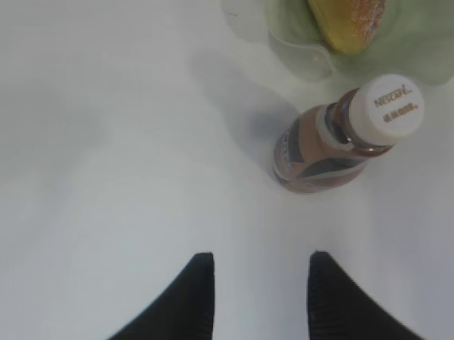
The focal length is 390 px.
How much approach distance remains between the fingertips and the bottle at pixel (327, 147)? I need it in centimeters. 12 cm
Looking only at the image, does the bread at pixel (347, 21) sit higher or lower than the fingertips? higher
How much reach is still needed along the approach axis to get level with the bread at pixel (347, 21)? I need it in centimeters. 24 cm
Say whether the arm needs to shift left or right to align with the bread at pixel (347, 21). right
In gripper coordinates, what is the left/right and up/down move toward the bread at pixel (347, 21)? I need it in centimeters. right 7 cm, up 8 cm
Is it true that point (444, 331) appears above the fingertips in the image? no
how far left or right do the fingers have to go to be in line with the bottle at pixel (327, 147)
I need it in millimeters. right 40 mm
